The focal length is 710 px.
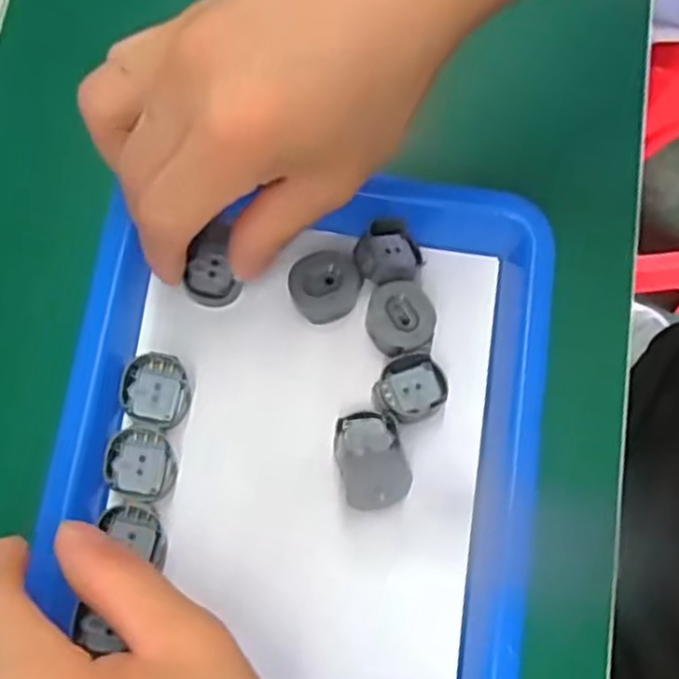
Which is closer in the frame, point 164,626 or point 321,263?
point 164,626

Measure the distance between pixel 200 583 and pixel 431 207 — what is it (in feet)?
0.573

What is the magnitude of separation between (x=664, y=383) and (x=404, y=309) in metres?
0.227

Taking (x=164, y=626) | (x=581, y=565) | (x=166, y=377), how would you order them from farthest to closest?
(x=581, y=565) > (x=166, y=377) > (x=164, y=626)

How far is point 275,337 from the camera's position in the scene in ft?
0.984

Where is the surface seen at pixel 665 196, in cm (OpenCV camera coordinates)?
(53.1, -22.2, 124.0)

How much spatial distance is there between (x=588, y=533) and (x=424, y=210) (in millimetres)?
174

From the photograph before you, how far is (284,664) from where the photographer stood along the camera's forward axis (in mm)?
248

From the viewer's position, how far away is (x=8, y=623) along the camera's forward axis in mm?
166

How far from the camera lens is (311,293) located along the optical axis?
0.953 ft

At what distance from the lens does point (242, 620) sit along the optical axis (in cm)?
25.5

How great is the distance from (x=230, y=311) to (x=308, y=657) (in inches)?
5.62

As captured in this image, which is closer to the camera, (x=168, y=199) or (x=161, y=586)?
(x=161, y=586)

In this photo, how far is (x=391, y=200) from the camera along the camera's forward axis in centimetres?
30.0

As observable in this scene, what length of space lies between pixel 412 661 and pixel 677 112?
68.2 cm

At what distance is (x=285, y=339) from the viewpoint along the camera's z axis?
0.300m

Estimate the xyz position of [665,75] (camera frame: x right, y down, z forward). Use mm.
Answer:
(316, -249, 761)

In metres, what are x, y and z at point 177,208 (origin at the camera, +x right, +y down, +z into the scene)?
(-0.053, -0.041, 0.242)

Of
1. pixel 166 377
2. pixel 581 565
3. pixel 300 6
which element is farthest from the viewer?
pixel 581 565

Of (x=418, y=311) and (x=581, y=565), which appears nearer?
(x=418, y=311)

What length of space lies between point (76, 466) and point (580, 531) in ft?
0.775

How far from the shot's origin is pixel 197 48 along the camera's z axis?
229mm

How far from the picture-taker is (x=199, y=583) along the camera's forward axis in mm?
258
